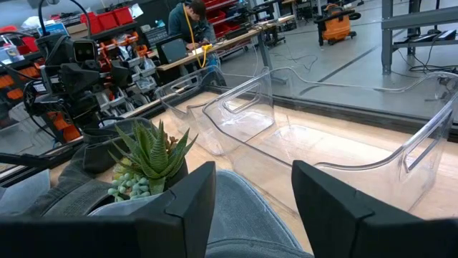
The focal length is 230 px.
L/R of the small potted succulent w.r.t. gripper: Left.
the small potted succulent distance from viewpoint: 11.1 inches.
